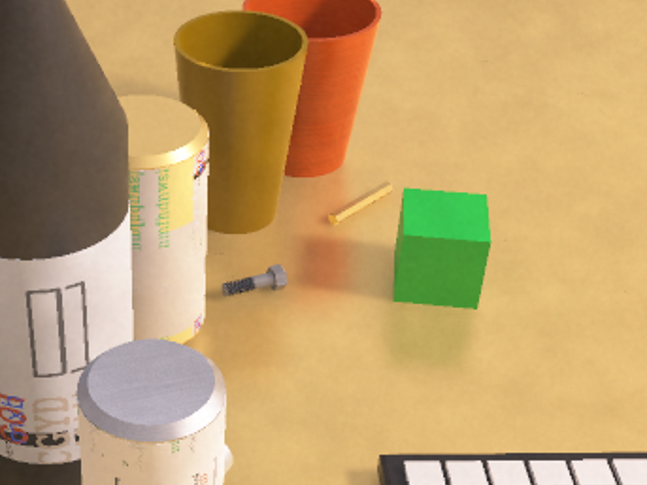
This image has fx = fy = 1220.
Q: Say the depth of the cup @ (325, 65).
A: 72.9cm
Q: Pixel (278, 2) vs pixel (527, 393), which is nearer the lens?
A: pixel (527, 393)
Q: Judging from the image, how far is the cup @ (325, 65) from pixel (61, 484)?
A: 31.5cm
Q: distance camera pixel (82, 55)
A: 43.7cm
